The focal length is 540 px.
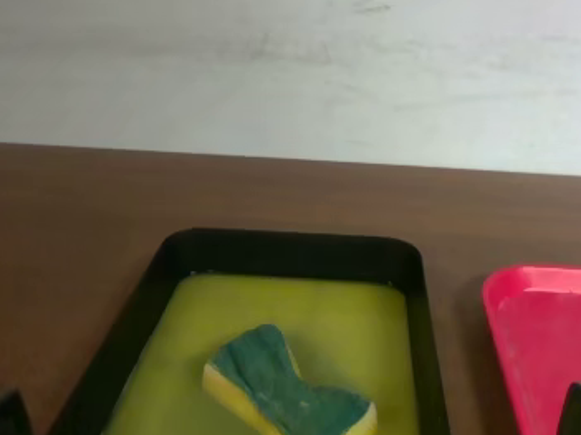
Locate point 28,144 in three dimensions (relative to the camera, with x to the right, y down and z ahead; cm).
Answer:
(-33.6, -9.4, 69.6)

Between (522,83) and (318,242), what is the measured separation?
1.035 feet

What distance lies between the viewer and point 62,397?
1.049 feet

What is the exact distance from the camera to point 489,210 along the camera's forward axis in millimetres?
526

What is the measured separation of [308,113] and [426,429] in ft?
1.348

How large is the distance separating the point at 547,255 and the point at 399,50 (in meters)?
0.260

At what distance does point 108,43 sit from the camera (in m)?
0.624

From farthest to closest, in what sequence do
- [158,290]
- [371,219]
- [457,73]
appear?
[457,73], [371,219], [158,290]

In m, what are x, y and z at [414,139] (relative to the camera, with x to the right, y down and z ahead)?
(0.141, -0.088, 0.610)

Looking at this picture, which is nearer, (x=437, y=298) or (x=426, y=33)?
(x=437, y=298)

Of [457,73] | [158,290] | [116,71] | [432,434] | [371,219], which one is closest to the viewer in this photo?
[432,434]

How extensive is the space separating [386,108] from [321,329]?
318 mm

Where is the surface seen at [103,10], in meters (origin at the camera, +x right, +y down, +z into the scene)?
(-0.209, -0.232, 0.607)

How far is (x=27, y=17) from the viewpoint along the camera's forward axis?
627 mm

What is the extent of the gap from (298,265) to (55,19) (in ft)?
1.428

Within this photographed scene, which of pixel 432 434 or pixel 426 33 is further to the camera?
pixel 426 33

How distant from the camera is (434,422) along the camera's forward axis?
0.274 metres

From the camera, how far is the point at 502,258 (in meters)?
0.451

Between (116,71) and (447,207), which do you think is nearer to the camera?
(447,207)

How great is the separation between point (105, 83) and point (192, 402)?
0.461m

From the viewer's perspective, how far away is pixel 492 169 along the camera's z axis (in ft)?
2.006

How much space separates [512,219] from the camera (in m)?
0.509

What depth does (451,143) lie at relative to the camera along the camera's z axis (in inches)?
23.82
